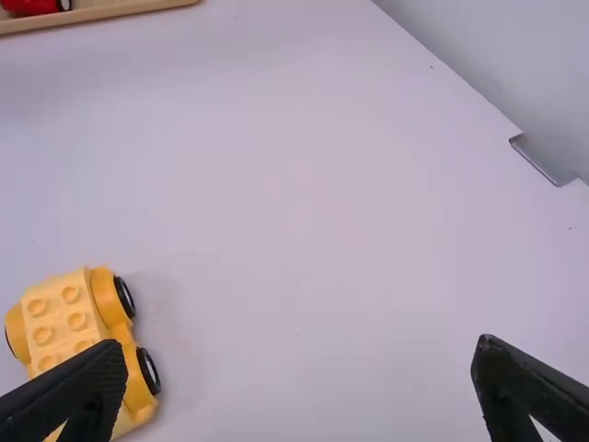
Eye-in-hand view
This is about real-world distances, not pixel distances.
The Euclidean distance from the point at (82, 391) to the point at (406, 185) measures 28 centimeters.
Checking the point at (241, 300) against the point at (82, 391), the one with less depth is the point at (82, 391).
Along the camera's viewing axis, the point at (299, 147) is 32 centimeters out.
The point at (406, 185) is farther from the camera than the point at (480, 348) by 22 centimeters.
Going straight from the point at (241, 300) to the point at (159, 369) covers 6 centimeters.
